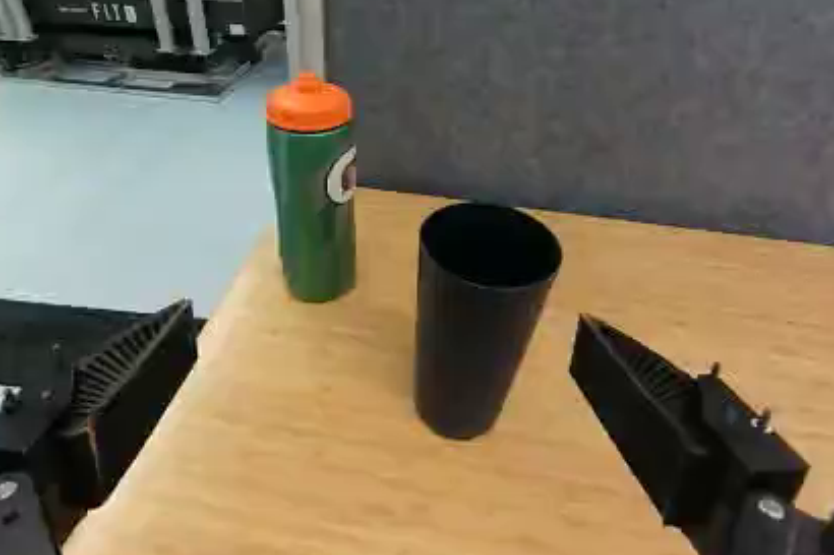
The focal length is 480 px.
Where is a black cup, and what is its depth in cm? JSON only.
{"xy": [477, 336], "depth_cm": 29.7}
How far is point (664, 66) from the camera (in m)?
0.533
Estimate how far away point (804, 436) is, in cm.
38.1
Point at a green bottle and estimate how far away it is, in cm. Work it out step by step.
Pixel: (316, 202)
Edges: (272, 189), (354, 185)
Span in the image = √((354 − 272)² + (189 − 185)²) = 82 px
Real span ≈ 7.0 cm
Distance from the camera = focal length × real span ÷ span in the image = 480 × 7.0 ÷ 82 = 41.0 cm
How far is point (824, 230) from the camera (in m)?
0.599
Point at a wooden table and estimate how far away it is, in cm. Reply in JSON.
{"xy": [688, 336], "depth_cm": 46.3}
